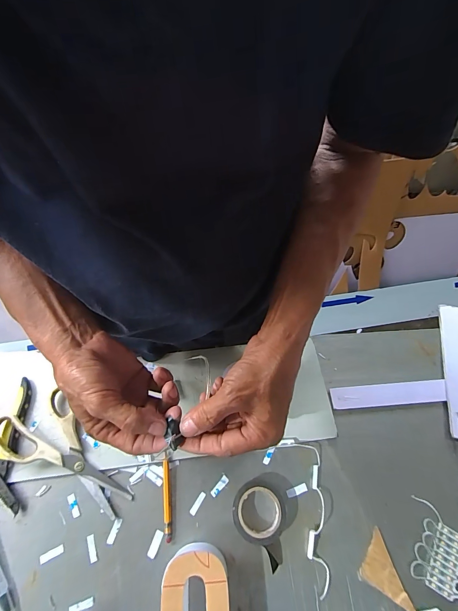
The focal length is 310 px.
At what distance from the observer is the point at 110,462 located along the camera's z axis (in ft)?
1.26

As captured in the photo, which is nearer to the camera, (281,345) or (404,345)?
(281,345)

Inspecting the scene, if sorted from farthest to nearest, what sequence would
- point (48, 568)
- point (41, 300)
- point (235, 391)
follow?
point (48, 568) > point (41, 300) > point (235, 391)

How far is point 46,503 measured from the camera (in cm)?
36.8

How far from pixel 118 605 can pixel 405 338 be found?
0.48 metres

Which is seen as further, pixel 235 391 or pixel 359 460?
pixel 359 460

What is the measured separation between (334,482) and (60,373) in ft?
1.10

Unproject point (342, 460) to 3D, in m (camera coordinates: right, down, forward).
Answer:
(0.143, 0.195, 0.391)

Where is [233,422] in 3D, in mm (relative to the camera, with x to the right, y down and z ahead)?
(5, 119, 316)

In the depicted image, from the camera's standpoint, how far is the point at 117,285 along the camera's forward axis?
0.28 m

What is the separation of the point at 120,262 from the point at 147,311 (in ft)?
0.18

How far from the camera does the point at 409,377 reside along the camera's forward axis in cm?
44.0

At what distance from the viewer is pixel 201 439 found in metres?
0.29

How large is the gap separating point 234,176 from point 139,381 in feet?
0.75

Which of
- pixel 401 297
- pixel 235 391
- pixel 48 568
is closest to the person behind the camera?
pixel 235 391

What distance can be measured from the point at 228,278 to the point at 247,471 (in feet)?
0.81

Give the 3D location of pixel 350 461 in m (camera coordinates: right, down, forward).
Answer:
(0.153, 0.196, 0.391)

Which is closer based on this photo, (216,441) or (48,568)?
(216,441)

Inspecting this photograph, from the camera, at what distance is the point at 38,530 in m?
0.36

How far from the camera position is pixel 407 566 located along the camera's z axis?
0.34 metres

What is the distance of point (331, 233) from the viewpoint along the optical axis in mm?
303

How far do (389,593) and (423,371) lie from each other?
0.26m

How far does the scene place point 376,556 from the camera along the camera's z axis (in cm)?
34.1
